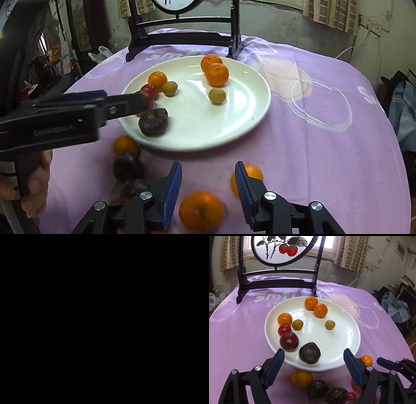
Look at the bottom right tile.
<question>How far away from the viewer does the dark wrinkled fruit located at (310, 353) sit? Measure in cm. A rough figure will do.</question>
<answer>About 17 cm.</answer>
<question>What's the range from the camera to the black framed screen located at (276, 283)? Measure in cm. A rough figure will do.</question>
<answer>About 36 cm.</answer>
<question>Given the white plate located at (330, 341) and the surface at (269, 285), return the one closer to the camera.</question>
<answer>The white plate located at (330, 341).</answer>
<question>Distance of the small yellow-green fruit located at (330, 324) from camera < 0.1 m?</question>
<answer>No.</answer>
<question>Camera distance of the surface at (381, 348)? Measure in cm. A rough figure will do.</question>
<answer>About 24 cm.</answer>
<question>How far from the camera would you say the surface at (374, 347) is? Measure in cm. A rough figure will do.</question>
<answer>About 24 cm.</answer>
